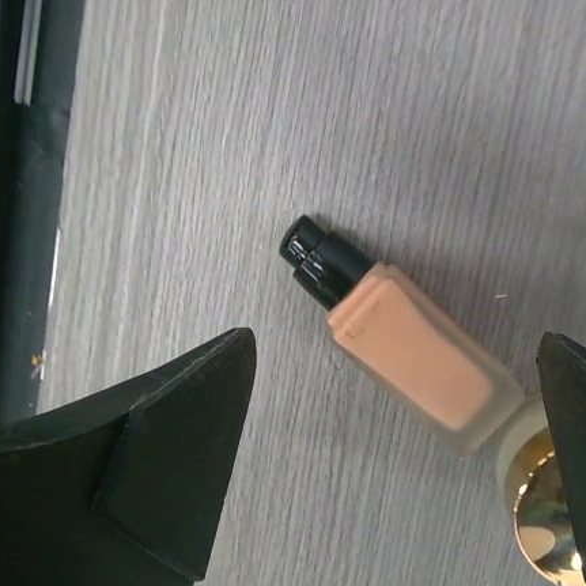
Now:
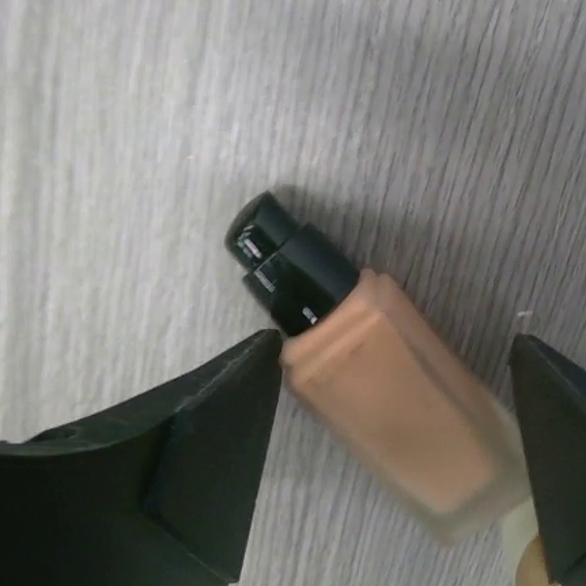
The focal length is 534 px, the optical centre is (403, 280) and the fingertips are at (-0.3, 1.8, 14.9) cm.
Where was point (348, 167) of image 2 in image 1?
[369, 194]
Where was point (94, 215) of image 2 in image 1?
[193, 235]
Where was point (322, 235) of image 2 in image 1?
[347, 240]
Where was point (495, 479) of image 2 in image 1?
[493, 396]
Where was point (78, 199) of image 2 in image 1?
[182, 224]
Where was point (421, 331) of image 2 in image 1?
[421, 295]
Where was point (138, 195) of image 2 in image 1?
[223, 220]
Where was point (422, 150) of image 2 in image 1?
[419, 180]
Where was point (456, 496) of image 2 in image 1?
[464, 413]
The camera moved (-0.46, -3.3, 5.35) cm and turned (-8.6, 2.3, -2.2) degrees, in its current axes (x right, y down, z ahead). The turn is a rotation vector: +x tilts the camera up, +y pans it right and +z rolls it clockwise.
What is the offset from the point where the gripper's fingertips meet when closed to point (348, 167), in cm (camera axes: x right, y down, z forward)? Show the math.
Match in image 1: (369, 194)
Lens distortion: small
With the camera's turn undone = (369, 194) rotated by (8.6, -2.3, 2.2) degrees = (351, 107)
Disparity in y = 107 - 167 = -60 px
Pixels from centre = 107 - 280 = -173 px
Depth = (focal length * move down - pixels from centre * move ahead) / disparity = (534 * (-3.3) - (-173) * 5.35) / (-60) = (-1762.2 - (-925.55)) / (-60) = -836.65 / (-60) = 13.9 cm
Right of the camera = (x - centre x) * depth / focal length = (348 - 403) * 13.9 / 534 = -1.4 cm
Down from the camera = (y - centre y) * depth / focal length = (167 - 280) * 13.9 / 534 = -2.9 cm
From the fingertips = (right, down, depth) - fingertips = (-1.4, -2.9, 13.9) - (-0.3, 1.8, 14.9) = (-1.1, -4.7, -1.0) cm
Between the fingers? no
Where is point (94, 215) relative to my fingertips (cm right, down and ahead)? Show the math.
Match in image 1: (193, 235)
Lens distortion: small
With the camera's turn undone = (193, 235) rotated by (8.6, -2.3, 2.2) degrees = (166, 142)
Disparity in y = 142 - 215 = -73 px
Pixels from centre = 142 - 280 = -138 px
Depth = (focal length * move down - pixels from centre * move ahead) / disparity = (534 * (-3.3) - (-138) * 5.35) / (-73) = (-1762.2 - (-738.3)) / (-73) = -1023.9 / (-73) = 14.0 cm
Right of the camera = (x - centre x) * depth / focal length = (94 - 403) * 14.0 / 534 = -8.1 cm
Down from the camera = (y - centre y) * depth / focal length = (215 - 280) * 14.0 / 534 = -1.7 cm
From the fingertips = (right, down, depth) - fingertips = (-8.1, -1.7, 14.0) - (-0.3, 1.8, 14.9) = (-7.8, -3.5, -0.9) cm
Between the fingers? no
